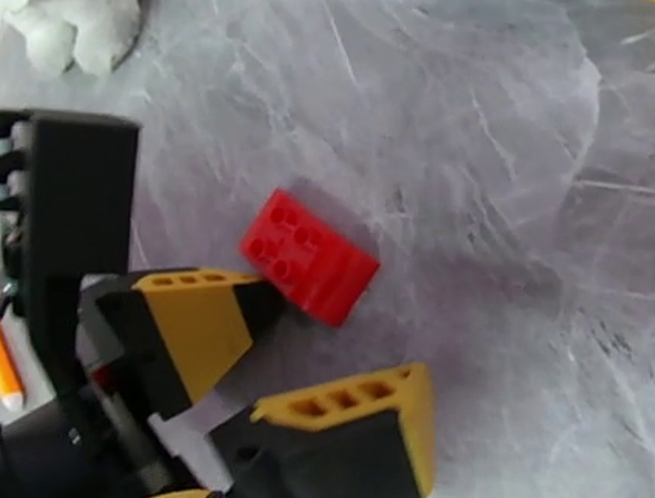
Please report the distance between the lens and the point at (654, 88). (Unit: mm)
218

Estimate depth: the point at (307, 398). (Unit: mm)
176

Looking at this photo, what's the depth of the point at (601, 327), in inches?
8.3

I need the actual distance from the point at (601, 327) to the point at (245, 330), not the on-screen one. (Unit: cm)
14.4

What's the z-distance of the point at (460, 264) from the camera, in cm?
24.6

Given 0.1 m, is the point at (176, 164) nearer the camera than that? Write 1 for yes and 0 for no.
0

